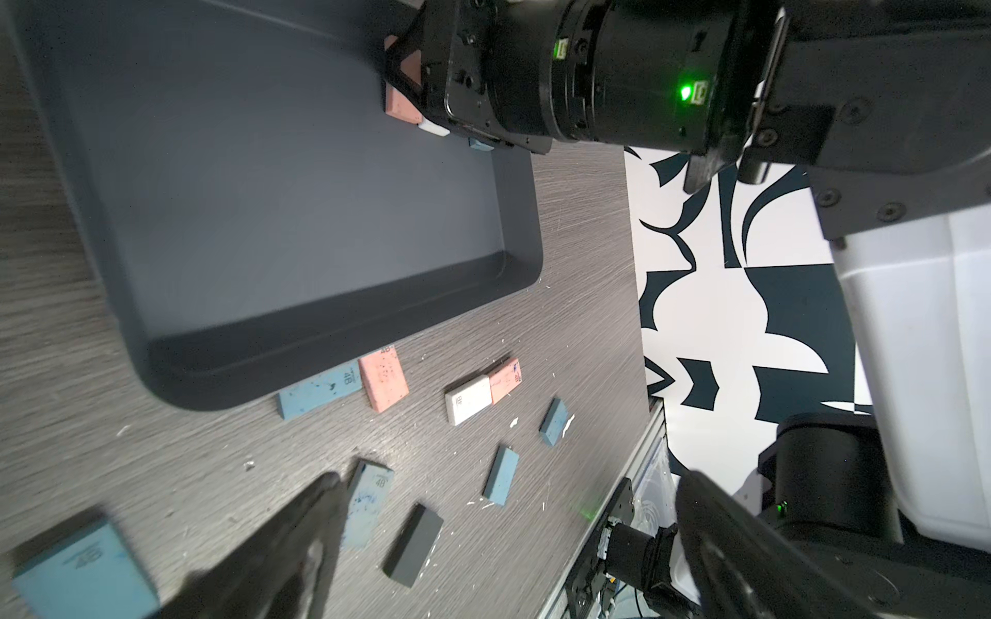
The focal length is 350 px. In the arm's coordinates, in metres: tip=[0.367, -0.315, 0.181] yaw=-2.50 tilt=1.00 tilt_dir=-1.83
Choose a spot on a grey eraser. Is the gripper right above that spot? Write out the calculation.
Grey eraser: at (418, 538)
Spot straight below the gripper: (292, 411)
Gap right in the picture ~ 0.091 m
Gap up in the picture ~ -0.103 m
Picture right, in the arm's axes = (cos(yaw), sin(yaw)) = (cos(-2.50), sin(-2.50)) = (-0.801, -0.598)
Picture up, in the arm's axes = (-sin(yaw), cos(yaw)) = (0.598, -0.801)
Move = gap right * picture right + gap up * picture up = 0.091 * (-0.801, -0.598) + (-0.103) * (0.598, -0.801) = (-0.134, 0.028) m
Goal = tip + move = (0.367, -0.315) + (-0.134, 0.028) = (0.233, -0.287) m
Length of the move = sqrt((-0.134)**2 + 0.028**2) = 0.137 m
Lined up (within 0.02 m)? 0.137 >= 0.02, so no
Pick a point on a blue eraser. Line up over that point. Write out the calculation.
Blue eraser: at (504, 469)
Spot straight below the gripper: (292, 411)
Gap right in the picture ~ 0.189 m
Gap up in the picture ~ -0.084 m
Picture right, in the arm's axes = (cos(yaw), sin(yaw)) = (cos(-2.50), sin(-2.50)) = (-0.801, -0.598)
Picture up, in the arm's axes = (-sin(yaw), cos(yaw)) = (0.598, -0.801)
Move = gap right * picture right + gap up * picture up = 0.189 * (-0.801, -0.598) + (-0.084) * (0.598, -0.801) = (-0.202, -0.046) m
Goal = tip + move = (0.367, -0.315) + (-0.202, -0.046) = (0.165, -0.361) m
Length of the move = sqrt((-0.202)**2 + (-0.046)**2) = 0.207 m
Lined up before the move (within 0.02 m)? 0.207 >= 0.02, so no
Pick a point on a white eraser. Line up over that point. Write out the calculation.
White eraser: at (469, 398)
Spot straight below the gripper: (292, 411)
Gap right in the picture ~ 0.138 m
Gap up in the picture ~ -0.014 m (as if seen from straight overhead; perspective puts the point's pixel above the landing spot)
Picture right, in the arm's axes = (cos(yaw), sin(yaw)) = (cos(-2.50), sin(-2.50)) = (-0.801, -0.598)
Picture up, in the arm's axes = (-sin(yaw), cos(yaw)) = (0.598, -0.801)
Move = gap right * picture right + gap up * picture up = 0.138 * (-0.801, -0.598) + (-0.014) * (0.598, -0.801) = (-0.119, -0.071) m
Goal = tip + move = (0.367, -0.315) + (-0.119, -0.071) = (0.248, -0.386) m
Length of the move = sqrt((-0.119)**2 + (-0.071)**2) = 0.139 m
Lined up before the move (within 0.02 m)? 0.139 >= 0.02, so no
